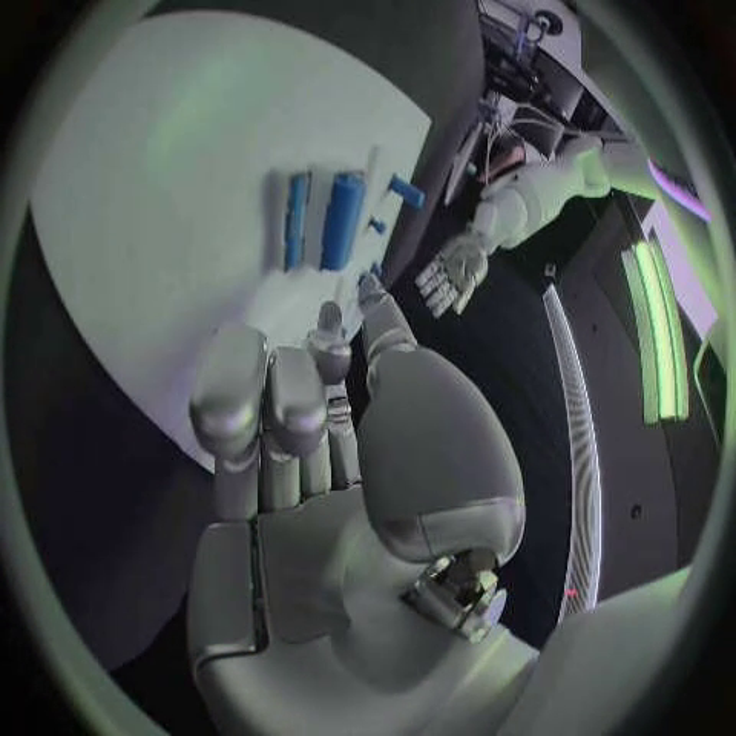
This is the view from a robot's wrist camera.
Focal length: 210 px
The camera sees the surface at (331, 158) at a depth of 122 mm.
Comparing how far the surface at (388, 177) and the surface at (207, 243) are from the camera, the farther is the surface at (388, 177).
Between the surface at (388, 177) and the surface at (232, 172), the distance is 200 mm.
Of the surface at (232, 172) and the surface at (400, 143), the one farther from the camera is the surface at (400, 143).
Along the camera's viewing axis, the surface at (261, 157) is 78 mm out.
